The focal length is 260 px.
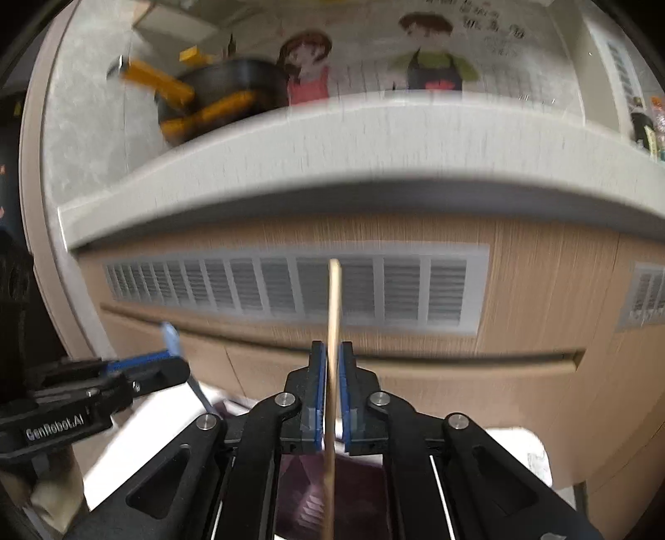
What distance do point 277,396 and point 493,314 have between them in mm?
193

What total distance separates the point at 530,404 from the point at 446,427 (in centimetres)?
27.0

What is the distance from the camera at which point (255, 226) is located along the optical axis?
0.723 feet

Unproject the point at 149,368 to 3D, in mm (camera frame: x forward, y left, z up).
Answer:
(113, 104, -49)

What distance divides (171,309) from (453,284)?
13.83 inches

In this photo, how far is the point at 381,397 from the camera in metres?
0.08

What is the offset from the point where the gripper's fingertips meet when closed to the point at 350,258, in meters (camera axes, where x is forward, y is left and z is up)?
(0.078, -0.015, 0.056)

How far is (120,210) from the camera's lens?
0.24 metres

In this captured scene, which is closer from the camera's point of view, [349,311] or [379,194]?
[379,194]

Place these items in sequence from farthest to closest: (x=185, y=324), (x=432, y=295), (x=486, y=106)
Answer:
(x=185, y=324)
(x=432, y=295)
(x=486, y=106)

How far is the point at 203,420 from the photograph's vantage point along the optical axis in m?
0.07

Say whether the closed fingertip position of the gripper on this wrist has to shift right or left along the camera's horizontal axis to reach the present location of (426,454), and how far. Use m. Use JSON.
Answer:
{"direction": "right", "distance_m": 0.025}

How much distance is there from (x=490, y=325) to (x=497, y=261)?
59mm

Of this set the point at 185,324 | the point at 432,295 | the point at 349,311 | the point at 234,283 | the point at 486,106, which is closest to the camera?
the point at 486,106

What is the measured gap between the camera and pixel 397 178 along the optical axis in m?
0.15

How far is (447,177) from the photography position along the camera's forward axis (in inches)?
5.51

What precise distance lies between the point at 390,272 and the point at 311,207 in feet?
0.27

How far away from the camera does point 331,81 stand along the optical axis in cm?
59.6

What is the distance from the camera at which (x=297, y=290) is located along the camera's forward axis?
0.769 feet

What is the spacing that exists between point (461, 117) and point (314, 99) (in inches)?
27.61

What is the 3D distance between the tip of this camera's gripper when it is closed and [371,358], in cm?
13.8

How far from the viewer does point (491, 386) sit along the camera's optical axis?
21.8 cm

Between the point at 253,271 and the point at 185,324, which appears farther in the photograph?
the point at 185,324

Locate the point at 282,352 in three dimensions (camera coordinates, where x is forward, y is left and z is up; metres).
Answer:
(0.287, 0.057, -0.082)

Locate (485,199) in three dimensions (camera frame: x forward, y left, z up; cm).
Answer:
(15.6, -11.3, 6.1)

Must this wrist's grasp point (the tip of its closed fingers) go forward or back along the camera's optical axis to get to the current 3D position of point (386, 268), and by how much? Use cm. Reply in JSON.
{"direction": "forward", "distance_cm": 7.3}
